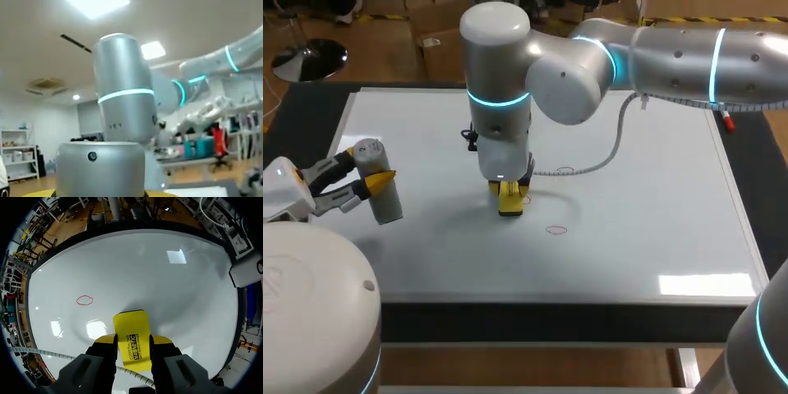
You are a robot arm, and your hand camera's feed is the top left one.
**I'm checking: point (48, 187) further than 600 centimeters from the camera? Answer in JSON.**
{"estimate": false}

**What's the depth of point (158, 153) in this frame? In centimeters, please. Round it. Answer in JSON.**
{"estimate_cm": 191}

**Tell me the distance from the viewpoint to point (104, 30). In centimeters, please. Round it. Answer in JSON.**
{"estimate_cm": 264}

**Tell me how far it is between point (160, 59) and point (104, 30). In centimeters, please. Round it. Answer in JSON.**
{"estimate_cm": 171}

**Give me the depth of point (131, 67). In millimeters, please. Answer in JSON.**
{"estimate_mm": 293}

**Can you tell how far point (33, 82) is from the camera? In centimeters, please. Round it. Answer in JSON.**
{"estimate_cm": 402}

